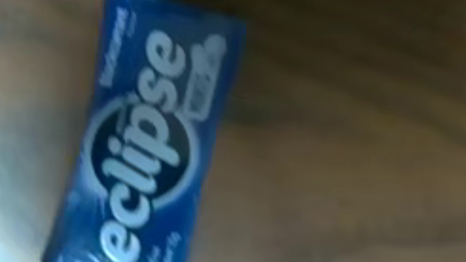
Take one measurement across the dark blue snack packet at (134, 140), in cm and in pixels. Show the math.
Actual span: about 3.3 cm
Edges: (88, 129), (209, 159)
Span in the image = sqrt((209 - 88)^2 + (159 - 129)^2) = 125 px
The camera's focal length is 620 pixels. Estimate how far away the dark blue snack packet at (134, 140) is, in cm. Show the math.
Distance = focal length * actual span / span in the image = 620 * 3.3 / 125 = 16.4 cm
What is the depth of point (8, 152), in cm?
18.4
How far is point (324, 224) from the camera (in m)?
0.190
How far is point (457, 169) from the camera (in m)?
0.192
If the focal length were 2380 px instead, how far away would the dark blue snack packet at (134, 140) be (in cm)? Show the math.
Distance = focal length * actual span / span in the image = 2380 * 3.3 / 125 = 62.8 cm
